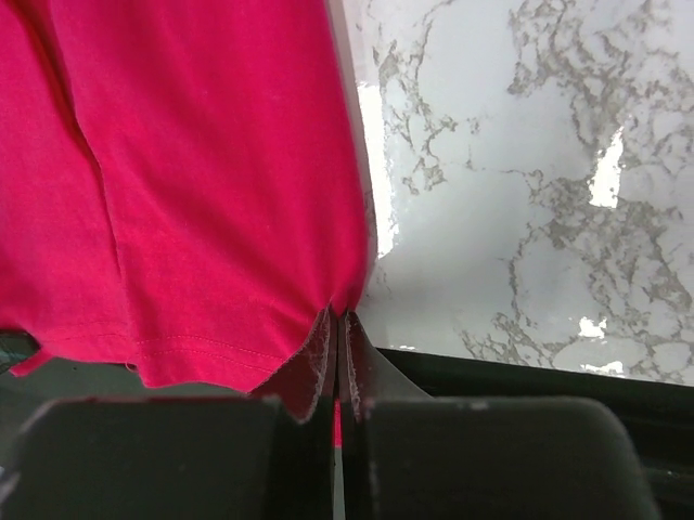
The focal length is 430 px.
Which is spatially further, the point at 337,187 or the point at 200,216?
the point at 200,216

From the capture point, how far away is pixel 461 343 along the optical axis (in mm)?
139

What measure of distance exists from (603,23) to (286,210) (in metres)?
0.098

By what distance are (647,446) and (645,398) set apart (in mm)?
15

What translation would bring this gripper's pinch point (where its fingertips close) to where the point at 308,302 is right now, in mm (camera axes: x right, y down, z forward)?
(-11, -6, 2)

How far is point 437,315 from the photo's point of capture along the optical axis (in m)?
0.139

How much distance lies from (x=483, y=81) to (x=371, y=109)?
3.2 cm

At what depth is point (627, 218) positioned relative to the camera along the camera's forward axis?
4.23 inches

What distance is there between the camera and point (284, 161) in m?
0.135

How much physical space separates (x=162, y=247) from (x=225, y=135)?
56mm

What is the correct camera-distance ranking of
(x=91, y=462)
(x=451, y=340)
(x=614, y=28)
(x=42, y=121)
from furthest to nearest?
(x=42, y=121) > (x=451, y=340) > (x=614, y=28) > (x=91, y=462)

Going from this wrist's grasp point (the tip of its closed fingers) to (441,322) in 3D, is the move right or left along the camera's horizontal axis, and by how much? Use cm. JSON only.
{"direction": "right", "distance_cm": 3.4}

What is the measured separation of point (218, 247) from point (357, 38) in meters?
0.085

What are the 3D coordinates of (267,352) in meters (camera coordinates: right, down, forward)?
(-0.030, 0.036, 0.164)

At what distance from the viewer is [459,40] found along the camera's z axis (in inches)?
4.27

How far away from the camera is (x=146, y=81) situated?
144 mm

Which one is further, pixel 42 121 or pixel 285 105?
pixel 42 121

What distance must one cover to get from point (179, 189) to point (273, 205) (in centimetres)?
3.9

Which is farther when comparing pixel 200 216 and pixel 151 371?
pixel 151 371

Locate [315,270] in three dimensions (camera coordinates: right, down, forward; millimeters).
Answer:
(-10, 3, 143)

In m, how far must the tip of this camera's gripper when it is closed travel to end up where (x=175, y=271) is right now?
0.072

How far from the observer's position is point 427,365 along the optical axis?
14.8cm

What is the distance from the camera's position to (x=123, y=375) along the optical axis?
0.220 meters

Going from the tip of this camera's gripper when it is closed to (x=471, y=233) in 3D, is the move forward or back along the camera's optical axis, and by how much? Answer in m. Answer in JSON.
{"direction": "back", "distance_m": 0.024}

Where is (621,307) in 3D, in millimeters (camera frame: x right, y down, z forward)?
(76, 13, 116)

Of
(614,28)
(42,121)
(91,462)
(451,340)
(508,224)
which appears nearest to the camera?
(91,462)

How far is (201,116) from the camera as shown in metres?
0.143
